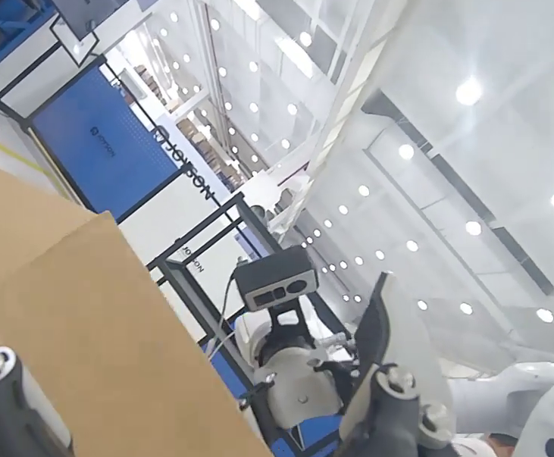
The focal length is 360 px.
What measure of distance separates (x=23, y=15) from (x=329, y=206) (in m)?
5.239

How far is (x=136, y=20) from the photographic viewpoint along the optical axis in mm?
3534

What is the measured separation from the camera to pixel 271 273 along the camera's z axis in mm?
303

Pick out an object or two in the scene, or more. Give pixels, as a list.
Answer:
- box (102,340)

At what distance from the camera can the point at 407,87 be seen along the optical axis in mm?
5612

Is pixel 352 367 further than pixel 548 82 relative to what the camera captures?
No

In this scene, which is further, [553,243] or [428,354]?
[553,243]

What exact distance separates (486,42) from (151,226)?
4.209m

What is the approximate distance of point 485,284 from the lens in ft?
20.157

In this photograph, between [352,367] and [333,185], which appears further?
[333,185]

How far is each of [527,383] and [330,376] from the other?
454 millimetres

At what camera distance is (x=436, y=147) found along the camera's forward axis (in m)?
5.761

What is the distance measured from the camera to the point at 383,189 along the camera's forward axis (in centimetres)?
667.2

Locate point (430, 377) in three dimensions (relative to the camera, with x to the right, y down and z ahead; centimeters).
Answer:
(3.8, 3.7, 9.5)

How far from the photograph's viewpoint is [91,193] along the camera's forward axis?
331.0cm

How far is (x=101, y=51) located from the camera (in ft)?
11.132

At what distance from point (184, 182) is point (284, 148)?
3.396 meters

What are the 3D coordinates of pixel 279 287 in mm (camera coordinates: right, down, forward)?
(2, 49, 303)
